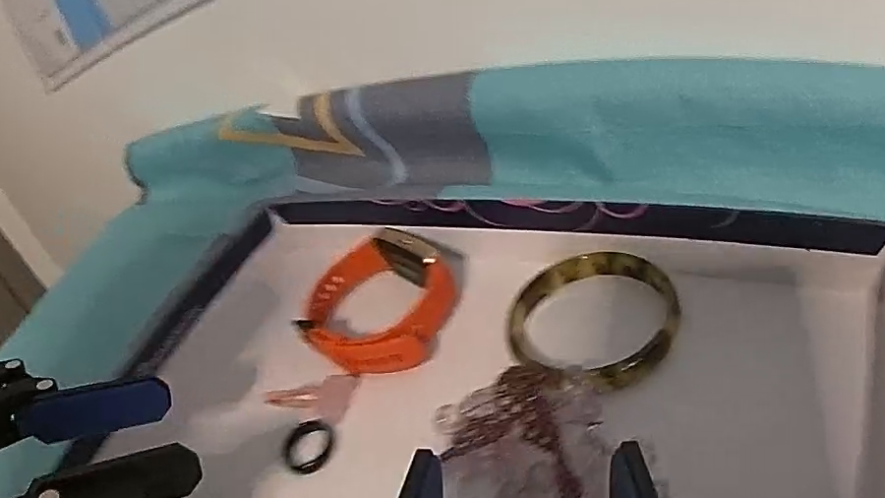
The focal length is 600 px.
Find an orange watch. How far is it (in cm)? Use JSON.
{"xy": [396, 348], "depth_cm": 21.6}
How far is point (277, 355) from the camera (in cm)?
25.4
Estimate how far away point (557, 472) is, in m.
0.159
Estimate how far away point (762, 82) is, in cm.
23.3
